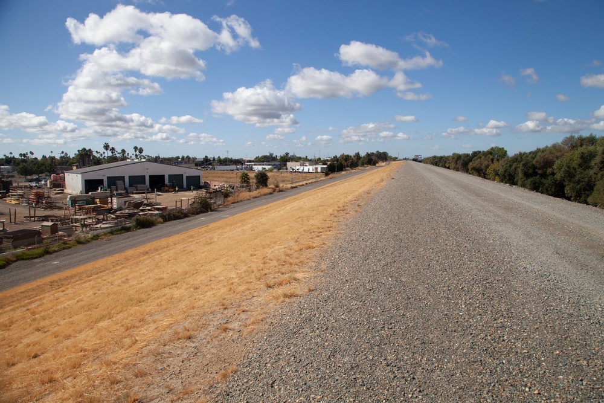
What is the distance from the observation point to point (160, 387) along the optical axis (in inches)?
189

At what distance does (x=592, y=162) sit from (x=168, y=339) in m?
30.9

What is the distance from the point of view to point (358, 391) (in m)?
4.19

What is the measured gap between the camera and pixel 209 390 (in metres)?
4.55

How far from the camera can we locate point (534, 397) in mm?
3887

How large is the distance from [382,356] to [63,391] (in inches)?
203

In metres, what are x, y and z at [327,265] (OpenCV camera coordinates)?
(0.72, 1.80, 9.19)

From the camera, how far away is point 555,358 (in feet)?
15.1

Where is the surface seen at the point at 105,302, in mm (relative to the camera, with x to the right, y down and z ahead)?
(-6590, 3381, 10930)

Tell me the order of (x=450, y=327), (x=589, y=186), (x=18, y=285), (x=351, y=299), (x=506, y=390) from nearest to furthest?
(x=506, y=390)
(x=450, y=327)
(x=351, y=299)
(x=18, y=285)
(x=589, y=186)

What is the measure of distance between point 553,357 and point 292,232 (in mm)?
11004

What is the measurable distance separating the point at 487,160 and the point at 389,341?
7935cm

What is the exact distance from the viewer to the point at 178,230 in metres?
28.7

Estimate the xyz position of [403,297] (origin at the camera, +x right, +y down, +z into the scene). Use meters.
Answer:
(2.09, 1.99, 6.75)

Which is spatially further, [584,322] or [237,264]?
[237,264]

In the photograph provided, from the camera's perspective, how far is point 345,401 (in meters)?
4.05

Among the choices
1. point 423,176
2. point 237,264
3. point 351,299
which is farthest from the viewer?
point 423,176

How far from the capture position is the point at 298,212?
76.5 ft

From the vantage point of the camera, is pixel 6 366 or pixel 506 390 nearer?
pixel 506 390

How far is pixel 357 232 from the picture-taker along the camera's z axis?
12648mm

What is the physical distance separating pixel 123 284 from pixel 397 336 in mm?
11941

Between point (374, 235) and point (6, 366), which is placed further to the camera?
point (374, 235)

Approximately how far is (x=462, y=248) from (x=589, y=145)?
4850 cm
